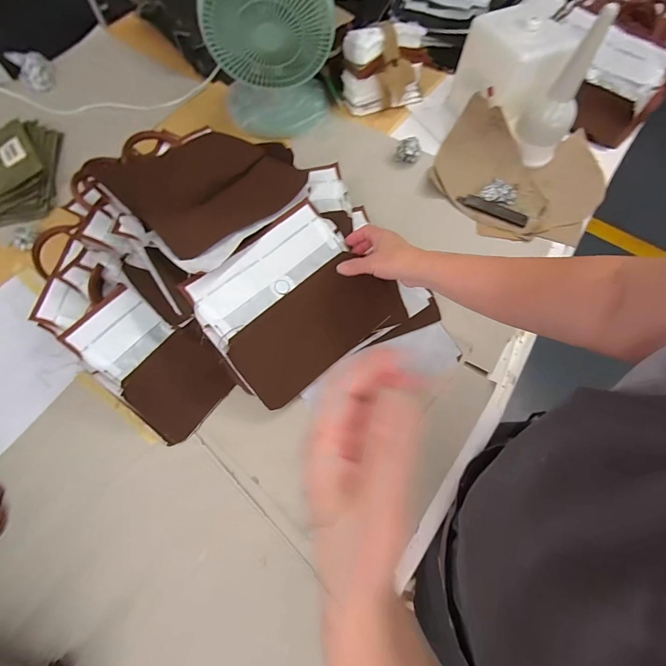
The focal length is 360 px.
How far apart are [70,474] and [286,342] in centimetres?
36.5

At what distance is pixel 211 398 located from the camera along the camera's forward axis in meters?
0.54

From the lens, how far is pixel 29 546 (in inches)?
18.83

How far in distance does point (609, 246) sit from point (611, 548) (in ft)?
5.82

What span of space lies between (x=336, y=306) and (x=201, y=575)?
40.9 centimetres

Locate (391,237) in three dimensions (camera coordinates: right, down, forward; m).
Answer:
(0.081, -0.131, 0.488)

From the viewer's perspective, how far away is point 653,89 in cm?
71.4

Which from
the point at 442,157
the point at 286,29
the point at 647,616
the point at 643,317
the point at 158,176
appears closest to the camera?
the point at 647,616

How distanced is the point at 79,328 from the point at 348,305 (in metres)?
0.38

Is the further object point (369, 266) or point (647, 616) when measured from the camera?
point (369, 266)

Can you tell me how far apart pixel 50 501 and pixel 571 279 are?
71.5 centimetres

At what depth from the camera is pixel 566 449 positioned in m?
0.25

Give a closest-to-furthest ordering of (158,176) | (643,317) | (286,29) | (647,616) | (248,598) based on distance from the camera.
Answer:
1. (647,616)
2. (643,317)
3. (248,598)
4. (158,176)
5. (286,29)

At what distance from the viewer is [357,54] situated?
2.233ft

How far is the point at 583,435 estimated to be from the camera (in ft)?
0.80

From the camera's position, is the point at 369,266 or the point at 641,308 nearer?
the point at 641,308

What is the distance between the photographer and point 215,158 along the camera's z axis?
0.57 m

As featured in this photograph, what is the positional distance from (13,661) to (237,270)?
1.782 ft

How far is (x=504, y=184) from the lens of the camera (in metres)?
0.67

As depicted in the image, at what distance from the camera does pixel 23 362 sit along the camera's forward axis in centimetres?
57.9

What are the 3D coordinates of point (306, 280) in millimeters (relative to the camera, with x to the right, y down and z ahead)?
(-40, -80, 543)

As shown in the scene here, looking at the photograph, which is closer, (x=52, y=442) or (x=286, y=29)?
(x=52, y=442)

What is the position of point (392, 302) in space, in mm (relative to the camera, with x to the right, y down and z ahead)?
(95, -49, 573)
